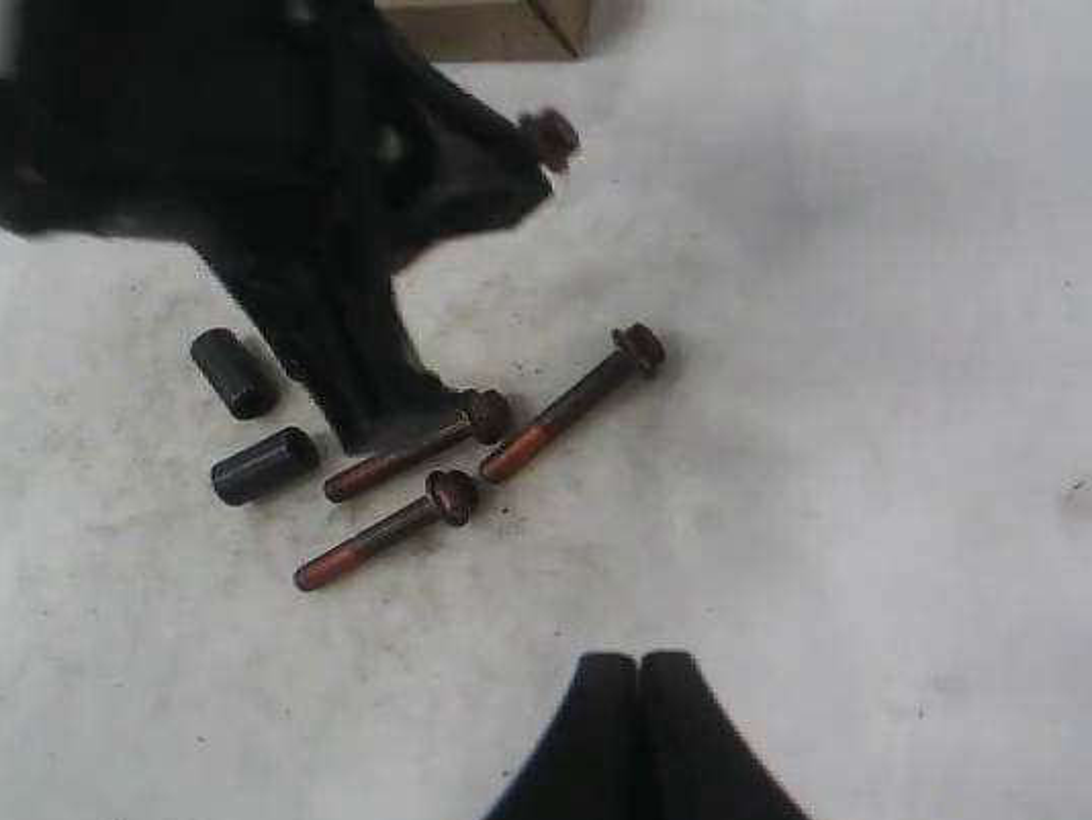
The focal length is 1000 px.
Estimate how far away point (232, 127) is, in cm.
18.0
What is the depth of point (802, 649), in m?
0.296
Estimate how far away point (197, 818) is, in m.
0.356
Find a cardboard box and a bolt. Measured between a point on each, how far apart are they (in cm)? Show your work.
Cardboard box: pixel (547, 29), depth ≈ 34.4 cm
Bolt: pixel (639, 352), depth ≈ 31.9 cm
Difference across the image ≈ 11.7 cm
Depth difference = 34.4 - 31.9 = 2.5 cm
Straight-line distance = sqrt(difference across the image^2 + depth difference^2) = sqrt(11.7^2 + 2.5^2) = 12.0 cm
